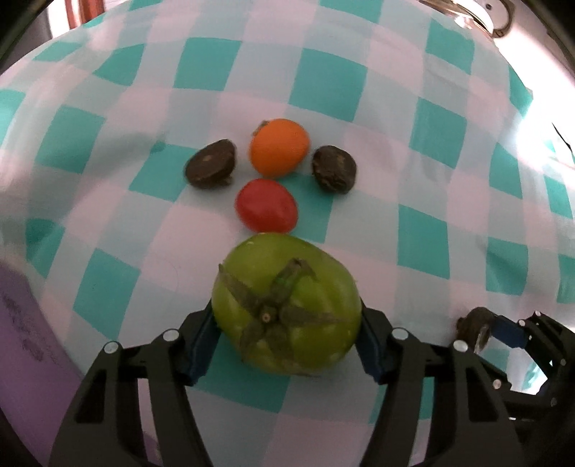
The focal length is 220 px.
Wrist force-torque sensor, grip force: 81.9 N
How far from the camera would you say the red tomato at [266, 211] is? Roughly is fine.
approx. 13 centimetres
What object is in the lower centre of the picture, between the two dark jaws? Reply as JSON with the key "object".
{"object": "green tomato"}
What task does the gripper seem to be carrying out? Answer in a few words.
Picking up a tomato
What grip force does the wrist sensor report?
The wrist sensor reports a grip force of 81.9 N.
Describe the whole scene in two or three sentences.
A dark two-jawed gripper is positioned around a large green tomato on a teal and pale checked cloth. Just beyond it sit a few smaller tomato-like fruits: one red, one orange and two dark brownish ones. Part of a purple object shows at the lower left, and another dark mechanical part is visible at the right edge.
